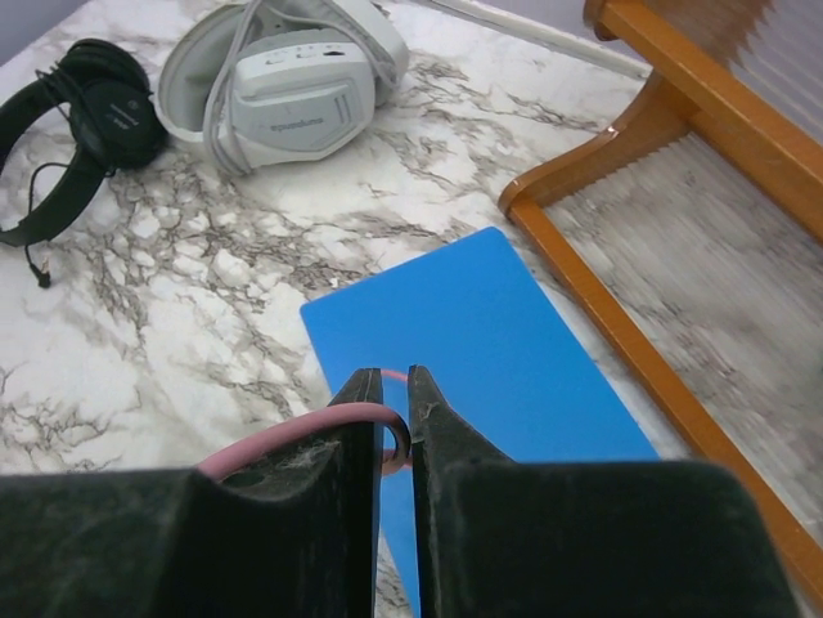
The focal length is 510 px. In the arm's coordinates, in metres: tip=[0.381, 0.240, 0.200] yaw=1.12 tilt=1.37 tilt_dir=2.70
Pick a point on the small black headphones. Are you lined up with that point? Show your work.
Small black headphones: pixel (90, 122)
Where the gripper would land if lowered vertically: (426, 486)
Offset right in the picture ≈ -0.255 m
Offset up in the picture ≈ 0.265 m
Picture right, in the arm's axes = (cos(yaw), sin(yaw)) = (cos(1.12), sin(1.12)) = (0.436, 0.900)
Picture up, in the arm's axes = (-sin(yaw), cos(yaw)) = (-0.900, 0.436)
Move = offset right * picture right + offset up * picture up = -0.255 * (0.436, 0.900) + 0.265 * (-0.900, 0.436) = (-0.350, -0.114) m
Target = tip + move = (0.381, 0.240) + (-0.350, -0.114) = (0.031, 0.126) m
Length of the move = sqrt((-0.350)^2 + (-0.114)^2) = 0.368 m
Lined up (within 0.02 m)? 0.368 >= 0.02, so no
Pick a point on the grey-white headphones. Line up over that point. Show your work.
Grey-white headphones: pixel (289, 84)
Where the gripper would land if lowered vertically: (426, 486)
Offset right in the picture ≈ -0.085 m
Offset up in the picture ≈ 0.252 m
Picture right, in the arm's axes = (cos(yaw), sin(yaw)) = (cos(1.12), sin(1.12)) = (0.436, 0.900)
Picture up, in the arm's axes = (-sin(yaw), cos(yaw)) = (-0.900, 0.436)
Move = offset right * picture right + offset up * picture up = -0.085 * (0.436, 0.900) + 0.252 * (-0.900, 0.436) = (-0.264, 0.033) m
Target = tip + move = (0.381, 0.240) + (-0.264, 0.033) = (0.117, 0.273) m
Length of the move = sqrt((-0.264)^2 + 0.033^2) = 0.266 m
Lined up already (within 0.02 m)? 0.266 >= 0.02, so no
